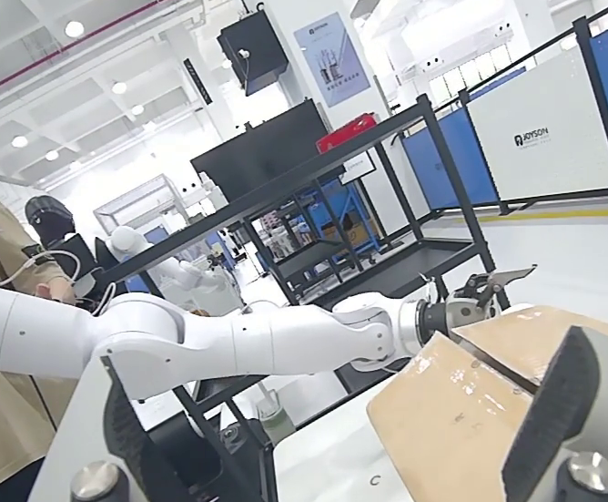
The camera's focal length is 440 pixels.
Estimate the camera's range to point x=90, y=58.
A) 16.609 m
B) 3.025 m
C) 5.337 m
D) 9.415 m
C)
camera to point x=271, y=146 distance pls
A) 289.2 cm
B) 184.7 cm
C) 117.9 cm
A)
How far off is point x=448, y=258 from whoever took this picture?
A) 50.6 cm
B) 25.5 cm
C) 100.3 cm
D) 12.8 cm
C)
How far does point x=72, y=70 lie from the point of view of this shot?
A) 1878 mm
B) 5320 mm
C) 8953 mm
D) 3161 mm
B)
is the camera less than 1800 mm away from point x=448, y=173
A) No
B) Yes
B)
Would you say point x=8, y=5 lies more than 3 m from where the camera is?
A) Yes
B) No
A)
